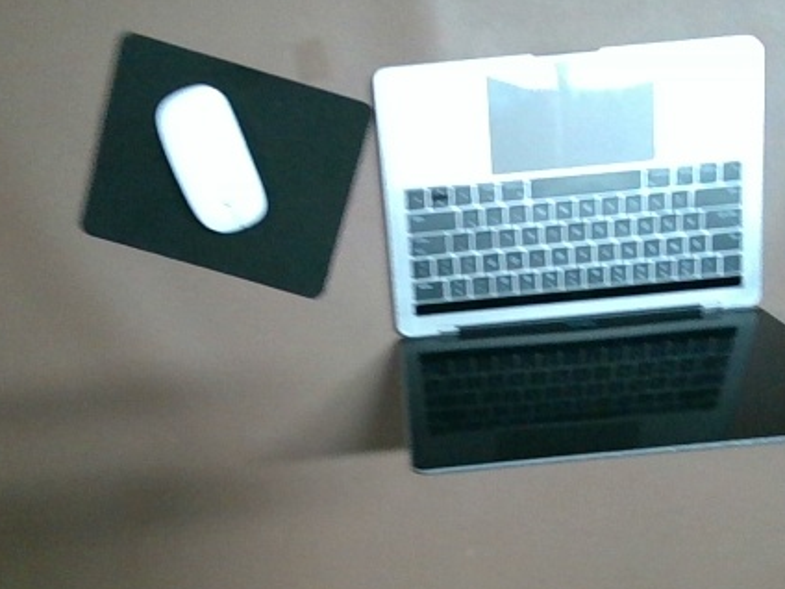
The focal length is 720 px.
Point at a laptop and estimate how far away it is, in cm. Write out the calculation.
Position in the image: (574, 195)
Opposite edges: (391, 271), (760, 234)
Size in pixels = sqrt((760 - 391)^2 + (271 - 234)^2) = 371 px
Physical size ≈ 30.3 cm
Depth = focal length * physical size / size in pixels = 720 * 30.3 / 371 = 58.8 cm
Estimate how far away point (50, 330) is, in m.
0.60
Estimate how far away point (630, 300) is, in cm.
59.4
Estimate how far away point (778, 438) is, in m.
0.41
